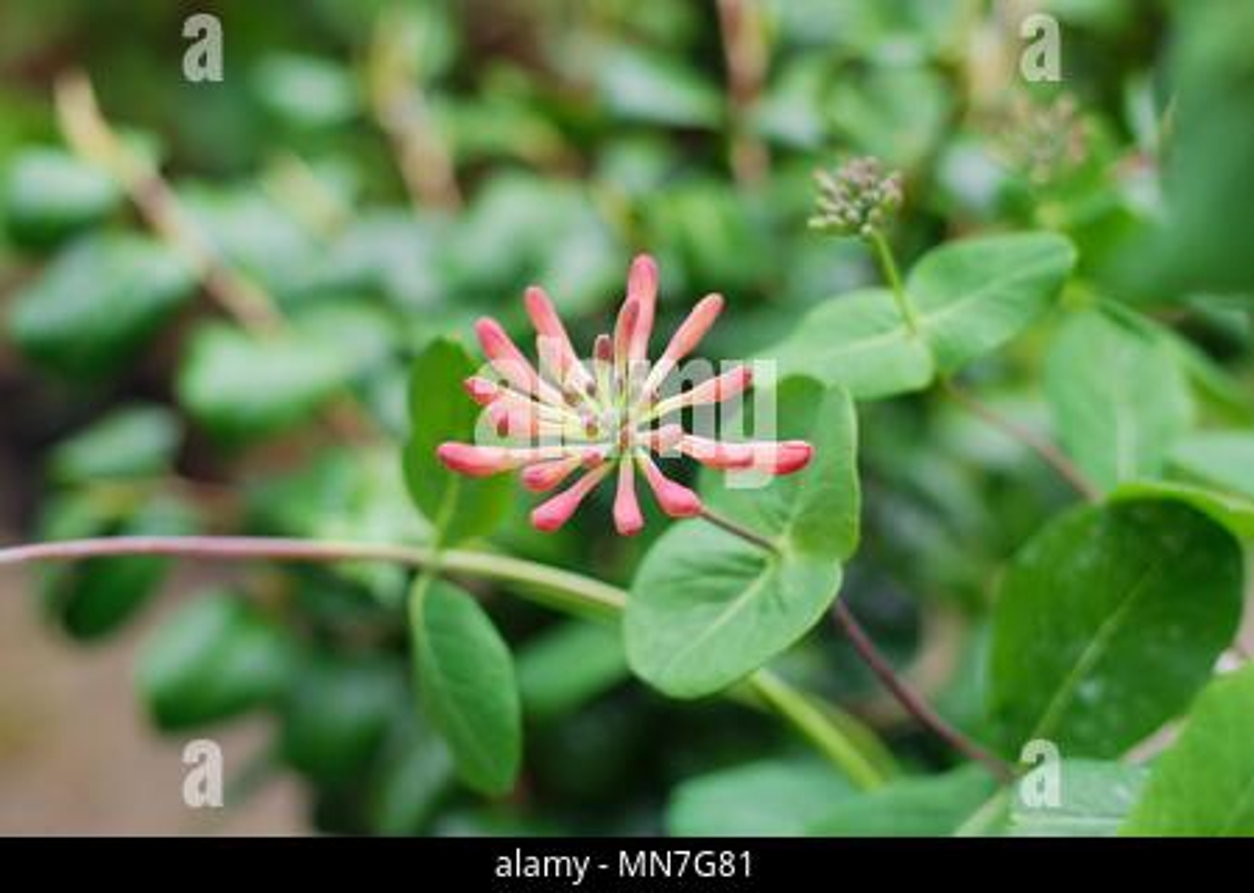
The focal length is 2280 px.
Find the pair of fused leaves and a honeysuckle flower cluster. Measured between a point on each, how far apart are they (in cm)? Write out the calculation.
Pair of fused leaves: at (439, 604), depth ≈ 47.2 cm
Honeysuckle flower cluster: at (604, 411), depth ≈ 41.5 cm
Offset across the image ≈ 5.2 cm
Depth offset = 47.2 - 41.5 = 5.7 cm
Total distance = √(offset across the image² + depth offset²) = √(5.2² + 5.7²) = 7.7 cm
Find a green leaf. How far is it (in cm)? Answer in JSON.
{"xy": [741, 581], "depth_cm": 44.6}
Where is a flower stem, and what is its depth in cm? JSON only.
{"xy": [886, 671], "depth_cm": 44.9}
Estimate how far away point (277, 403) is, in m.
0.645
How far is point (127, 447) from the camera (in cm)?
69.5
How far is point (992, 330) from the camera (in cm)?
45.5
